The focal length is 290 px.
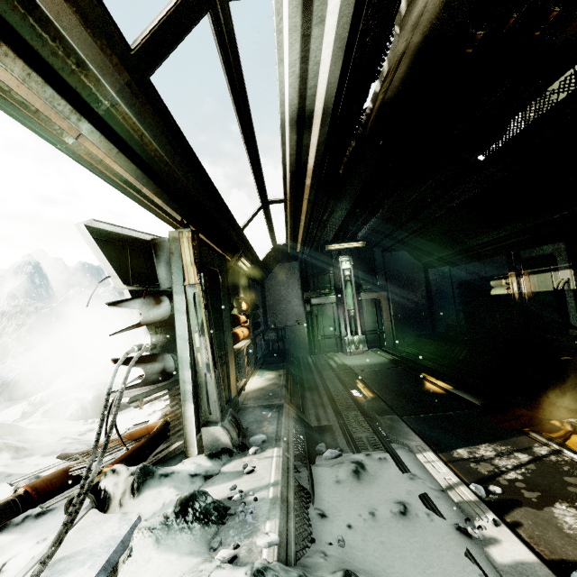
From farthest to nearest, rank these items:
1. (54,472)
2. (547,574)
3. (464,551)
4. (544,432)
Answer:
(544,432) → (54,472) → (464,551) → (547,574)

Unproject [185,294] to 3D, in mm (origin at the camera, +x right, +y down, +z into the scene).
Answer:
(-1223, 69, 3418)

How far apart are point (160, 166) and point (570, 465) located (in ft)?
17.4

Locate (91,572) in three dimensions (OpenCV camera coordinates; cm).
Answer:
(-133, 192, 195)

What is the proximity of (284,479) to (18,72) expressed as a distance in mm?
3453

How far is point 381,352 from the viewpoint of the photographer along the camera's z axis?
11.2 m

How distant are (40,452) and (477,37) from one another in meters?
7.57

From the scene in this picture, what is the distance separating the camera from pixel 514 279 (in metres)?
8.86

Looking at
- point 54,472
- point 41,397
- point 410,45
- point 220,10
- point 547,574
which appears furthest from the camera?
point 41,397

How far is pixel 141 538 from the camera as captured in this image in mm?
1986

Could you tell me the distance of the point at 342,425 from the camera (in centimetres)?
489

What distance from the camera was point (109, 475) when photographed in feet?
9.14

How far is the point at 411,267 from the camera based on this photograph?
12.4 m

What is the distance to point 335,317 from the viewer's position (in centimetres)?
1226

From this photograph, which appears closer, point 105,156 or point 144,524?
point 105,156

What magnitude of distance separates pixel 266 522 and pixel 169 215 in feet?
9.49

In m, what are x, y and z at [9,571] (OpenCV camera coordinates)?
(-2.26, 2.29, 2.34)

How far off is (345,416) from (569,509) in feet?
10.2

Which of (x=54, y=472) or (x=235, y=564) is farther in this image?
(x=54, y=472)

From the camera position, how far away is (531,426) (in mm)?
4078

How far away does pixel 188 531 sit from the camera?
212cm

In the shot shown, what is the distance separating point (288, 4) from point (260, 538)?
3.65m

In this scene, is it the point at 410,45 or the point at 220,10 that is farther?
the point at 410,45
